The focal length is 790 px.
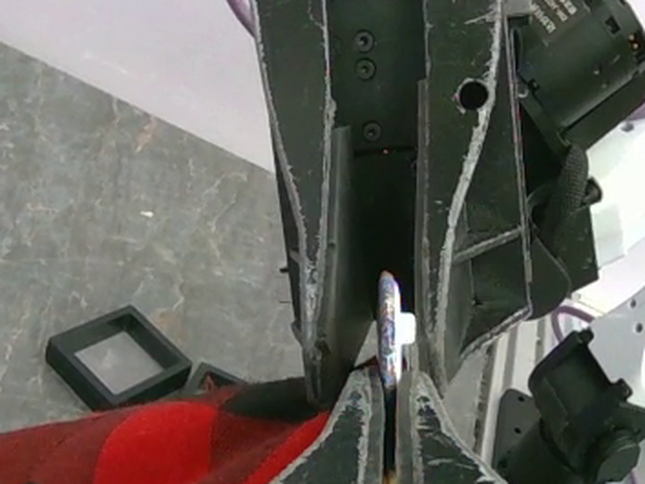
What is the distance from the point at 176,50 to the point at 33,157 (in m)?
0.194

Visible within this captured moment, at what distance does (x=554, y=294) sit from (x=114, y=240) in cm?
41.4

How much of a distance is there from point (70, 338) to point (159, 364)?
0.064 meters

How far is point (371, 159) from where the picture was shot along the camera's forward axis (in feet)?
0.722

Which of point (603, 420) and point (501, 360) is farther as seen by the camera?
point (501, 360)

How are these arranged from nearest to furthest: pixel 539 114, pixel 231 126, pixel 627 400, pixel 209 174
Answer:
1. pixel 539 114
2. pixel 627 400
3. pixel 209 174
4. pixel 231 126

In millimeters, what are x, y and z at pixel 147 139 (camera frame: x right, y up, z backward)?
(-167, 97, -791)

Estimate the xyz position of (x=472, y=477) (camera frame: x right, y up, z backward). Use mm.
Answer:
(18, -28, -91)

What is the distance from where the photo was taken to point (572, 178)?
1.078 feet

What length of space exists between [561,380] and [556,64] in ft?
0.965

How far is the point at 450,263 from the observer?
0.180 metres

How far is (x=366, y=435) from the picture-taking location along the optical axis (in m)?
0.107

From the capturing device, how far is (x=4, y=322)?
0.561 metres

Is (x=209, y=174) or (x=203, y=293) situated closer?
(x=203, y=293)

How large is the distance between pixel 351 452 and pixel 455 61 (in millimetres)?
134

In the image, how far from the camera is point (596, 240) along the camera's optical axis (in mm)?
358

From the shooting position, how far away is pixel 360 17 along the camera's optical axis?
22.5 cm

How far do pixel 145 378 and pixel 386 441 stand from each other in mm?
475

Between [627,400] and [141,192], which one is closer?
[627,400]

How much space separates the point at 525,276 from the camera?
0.734ft

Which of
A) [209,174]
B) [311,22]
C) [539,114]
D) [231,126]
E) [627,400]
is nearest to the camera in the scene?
[311,22]

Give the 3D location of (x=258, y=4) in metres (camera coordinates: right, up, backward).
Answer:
(-0.017, 0.065, -0.226)

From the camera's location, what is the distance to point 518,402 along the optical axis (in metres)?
0.670
